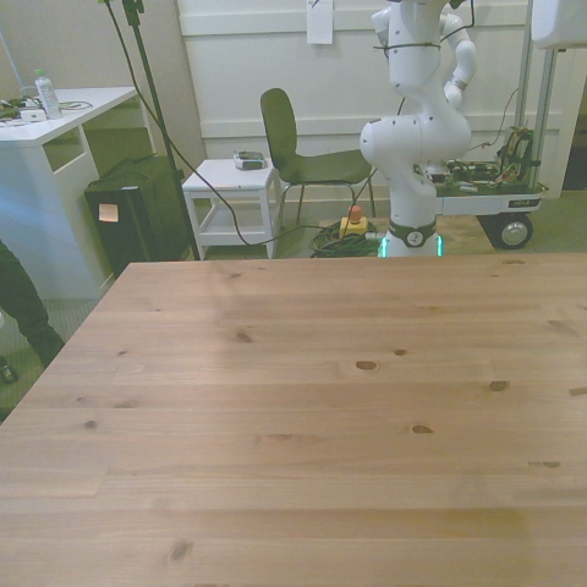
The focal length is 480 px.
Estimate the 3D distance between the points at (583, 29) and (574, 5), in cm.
2.6
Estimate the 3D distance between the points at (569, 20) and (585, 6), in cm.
2.1
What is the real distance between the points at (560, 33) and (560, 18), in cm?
1.3
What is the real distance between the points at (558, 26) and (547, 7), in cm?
2.2
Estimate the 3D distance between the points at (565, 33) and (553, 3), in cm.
3.2
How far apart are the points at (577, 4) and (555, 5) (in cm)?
2.6
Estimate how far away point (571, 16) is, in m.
0.475
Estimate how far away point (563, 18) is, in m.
0.472
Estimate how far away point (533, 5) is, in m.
0.495
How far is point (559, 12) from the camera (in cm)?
46.8
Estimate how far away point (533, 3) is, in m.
0.495
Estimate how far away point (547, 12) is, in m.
0.476
